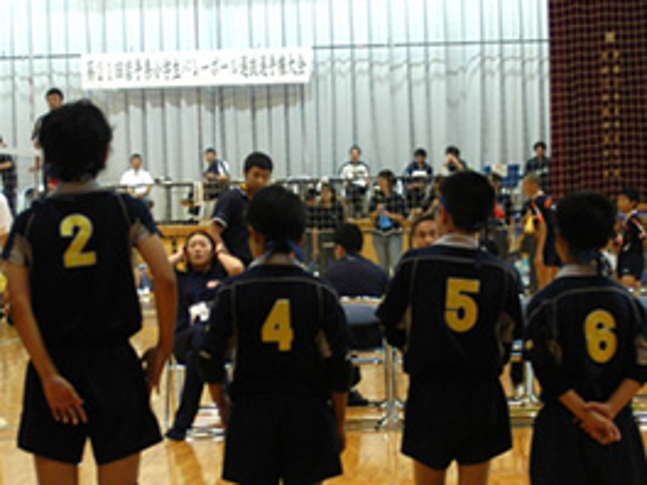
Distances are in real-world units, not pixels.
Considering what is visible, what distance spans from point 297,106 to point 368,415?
1576 cm

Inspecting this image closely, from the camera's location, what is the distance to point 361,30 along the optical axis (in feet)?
85.8

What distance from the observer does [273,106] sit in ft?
85.8

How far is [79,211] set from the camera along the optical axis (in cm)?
473

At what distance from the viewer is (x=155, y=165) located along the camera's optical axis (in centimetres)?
2621

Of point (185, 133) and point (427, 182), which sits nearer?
point (427, 182)

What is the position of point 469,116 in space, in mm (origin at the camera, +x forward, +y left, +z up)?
(26033, -2335, 2014)

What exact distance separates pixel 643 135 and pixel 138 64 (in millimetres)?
7970

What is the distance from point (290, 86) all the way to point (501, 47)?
3.41 meters

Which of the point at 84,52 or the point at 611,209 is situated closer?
the point at 611,209

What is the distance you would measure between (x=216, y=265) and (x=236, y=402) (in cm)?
486

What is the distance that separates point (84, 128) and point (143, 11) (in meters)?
21.7

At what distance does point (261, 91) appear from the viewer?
2614cm

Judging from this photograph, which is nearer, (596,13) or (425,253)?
(425,253)

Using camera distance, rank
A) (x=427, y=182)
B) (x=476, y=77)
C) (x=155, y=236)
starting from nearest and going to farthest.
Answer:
(x=155, y=236), (x=427, y=182), (x=476, y=77)

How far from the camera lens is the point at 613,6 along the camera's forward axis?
23507 millimetres

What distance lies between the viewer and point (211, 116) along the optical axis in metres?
26.1

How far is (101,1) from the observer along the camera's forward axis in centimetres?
2589

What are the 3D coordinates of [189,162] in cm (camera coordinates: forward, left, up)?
(2617, 216, 128)

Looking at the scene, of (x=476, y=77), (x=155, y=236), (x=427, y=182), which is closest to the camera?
(x=155, y=236)

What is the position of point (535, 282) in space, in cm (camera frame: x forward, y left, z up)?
(1527, -201, -38)

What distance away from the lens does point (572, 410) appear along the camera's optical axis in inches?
188

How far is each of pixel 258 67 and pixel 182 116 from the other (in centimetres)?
148
